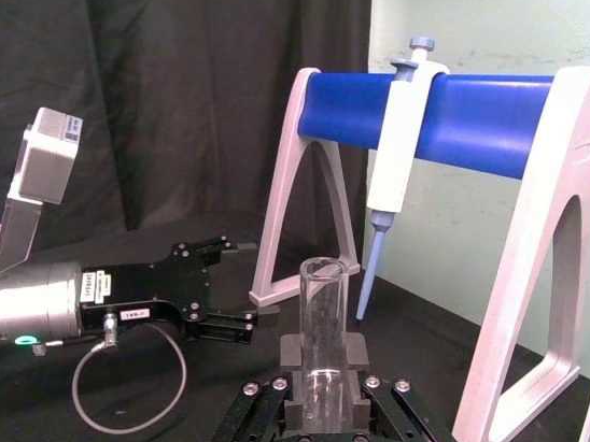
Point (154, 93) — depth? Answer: 0.699 meters
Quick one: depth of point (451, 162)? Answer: 0.325 meters
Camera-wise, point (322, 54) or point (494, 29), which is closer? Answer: point (494, 29)
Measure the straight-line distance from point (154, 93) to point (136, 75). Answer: 0.040 meters
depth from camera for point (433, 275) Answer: 0.897 meters
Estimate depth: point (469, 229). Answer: 0.799 meters
